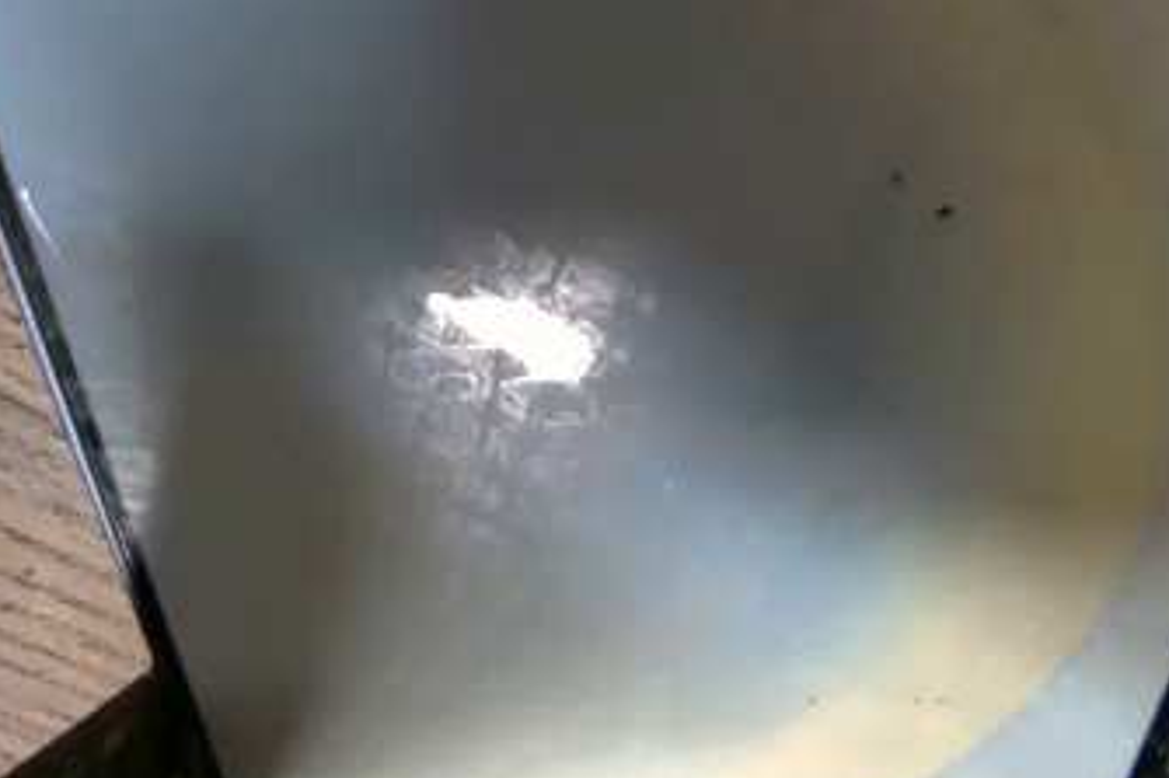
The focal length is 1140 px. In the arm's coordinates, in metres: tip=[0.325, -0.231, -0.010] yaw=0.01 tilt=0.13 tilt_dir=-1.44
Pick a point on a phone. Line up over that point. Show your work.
Phone: at (696, 123)
Where the gripper would land: (682, 738)
Error right in the picture ≈ 0.001 m
Error up in the picture ≈ 0.056 m
Picture right, in the arm's axes = (cos(yaw), sin(yaw)) = (cos(0.01), sin(0.01)) = (1.000, 0.010)
Picture up, in the arm's axes = (-sin(yaw), cos(yaw)) = (-0.010, 1.000)
Move = error right * picture right + error up * picture up = 0.001 * (1.000, 0.010) + 0.056 * (-0.010, 1.000) = (0.000, 0.056) m
New position = tip + move = (0.325, -0.231) + (0.000, 0.056) = (0.325, -0.175) m
Length of the move = sqrt(0.000^2 + 0.056^2) = 0.056 m
Lined up already (within 0.02 m)? 0.056 >= 0.02, so no
